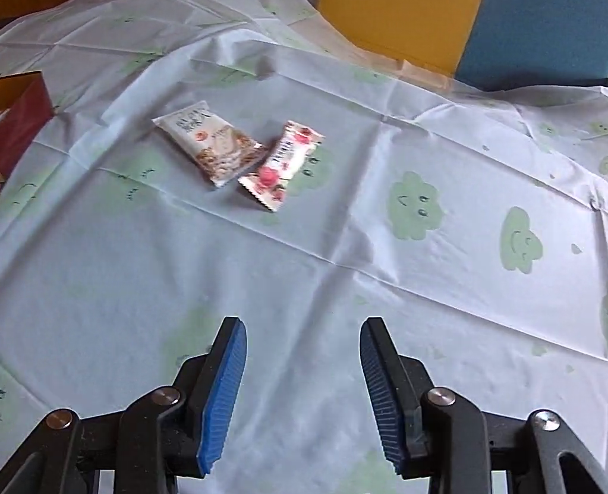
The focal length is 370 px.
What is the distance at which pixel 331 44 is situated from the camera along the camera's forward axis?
2.230 ft

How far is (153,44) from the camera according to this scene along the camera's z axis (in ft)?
1.22

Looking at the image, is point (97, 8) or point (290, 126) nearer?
point (290, 126)

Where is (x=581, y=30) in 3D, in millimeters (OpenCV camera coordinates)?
(641, -484, 542)

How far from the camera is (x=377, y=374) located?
9.3 centimetres

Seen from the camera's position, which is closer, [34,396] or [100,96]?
[34,396]

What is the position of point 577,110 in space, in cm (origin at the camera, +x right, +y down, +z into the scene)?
(59.3, -28.5, 58.5)

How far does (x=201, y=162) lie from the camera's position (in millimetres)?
263

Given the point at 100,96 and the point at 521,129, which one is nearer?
the point at 100,96

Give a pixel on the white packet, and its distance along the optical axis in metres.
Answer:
(208, 141), 0.267 metres

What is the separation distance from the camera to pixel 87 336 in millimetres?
190

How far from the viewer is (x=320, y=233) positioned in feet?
0.82

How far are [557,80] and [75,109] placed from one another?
93.9cm

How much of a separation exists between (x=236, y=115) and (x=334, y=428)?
260 millimetres

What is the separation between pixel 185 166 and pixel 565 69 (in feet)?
2.83

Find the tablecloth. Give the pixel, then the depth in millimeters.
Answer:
[370,290], 232 millimeters

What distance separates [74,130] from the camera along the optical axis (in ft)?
0.91

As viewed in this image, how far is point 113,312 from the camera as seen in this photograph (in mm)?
201

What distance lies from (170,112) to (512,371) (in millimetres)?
343
